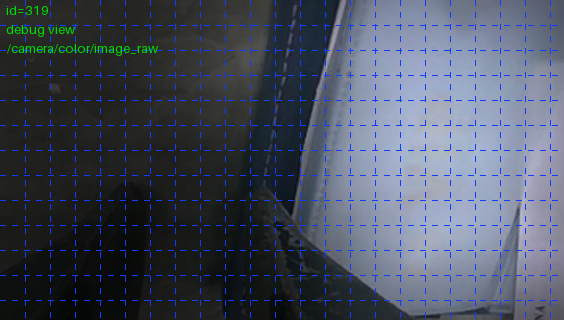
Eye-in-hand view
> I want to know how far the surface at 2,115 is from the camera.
13.5 cm
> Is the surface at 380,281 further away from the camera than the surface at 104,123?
Yes
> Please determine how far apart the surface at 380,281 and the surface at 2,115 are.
9.1 cm
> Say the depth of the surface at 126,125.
14.4 cm
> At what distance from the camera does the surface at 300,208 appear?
15.3 cm
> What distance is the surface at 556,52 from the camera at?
15.7 cm
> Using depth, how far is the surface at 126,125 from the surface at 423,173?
6.5 cm
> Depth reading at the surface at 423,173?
15.7 cm
